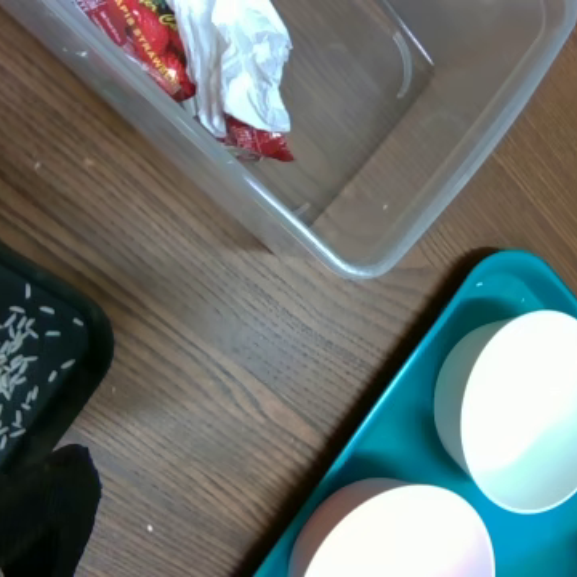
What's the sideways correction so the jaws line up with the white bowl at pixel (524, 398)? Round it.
5 in right
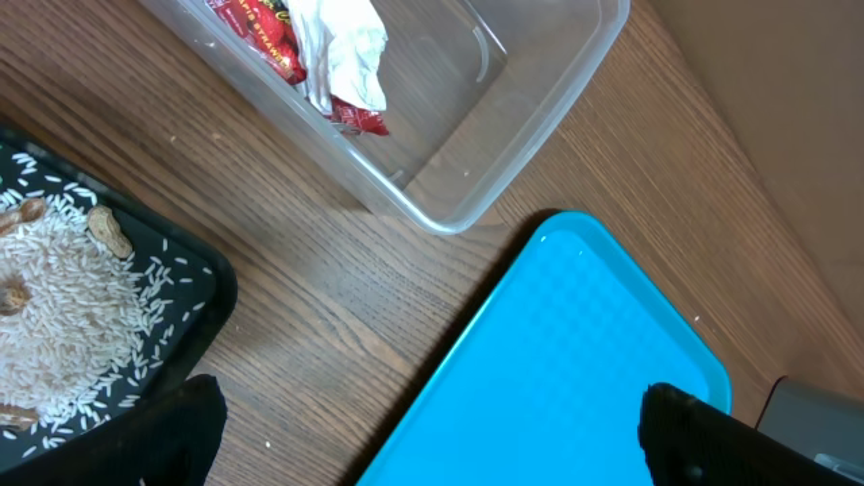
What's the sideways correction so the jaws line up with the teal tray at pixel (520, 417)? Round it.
3 in right
